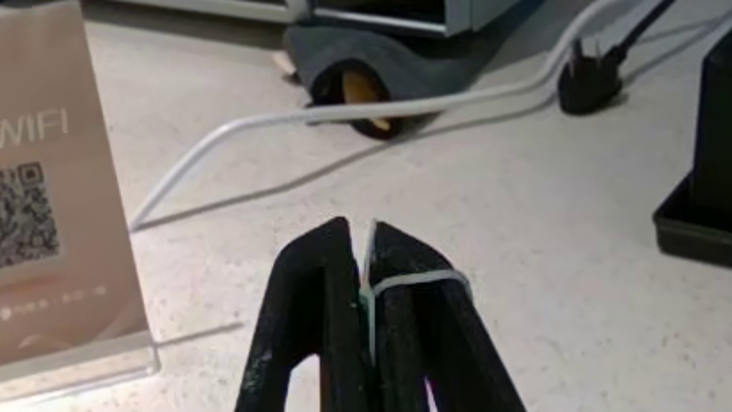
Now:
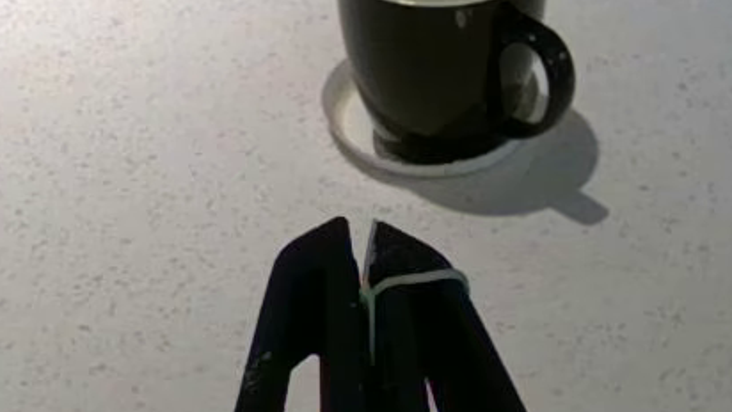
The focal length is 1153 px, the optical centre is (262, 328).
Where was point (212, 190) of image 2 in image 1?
out of view
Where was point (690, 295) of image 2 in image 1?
out of view
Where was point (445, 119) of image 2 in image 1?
out of view
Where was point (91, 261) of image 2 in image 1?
out of view
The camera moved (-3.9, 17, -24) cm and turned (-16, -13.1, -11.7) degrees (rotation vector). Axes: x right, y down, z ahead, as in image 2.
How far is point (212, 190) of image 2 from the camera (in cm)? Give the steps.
In image 1: out of view, so can't triangulate
Estimated depth ≈ 54.7 cm
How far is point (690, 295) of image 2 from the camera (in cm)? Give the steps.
In image 1: out of view, so can't triangulate
Estimated depth ≈ 47.5 cm
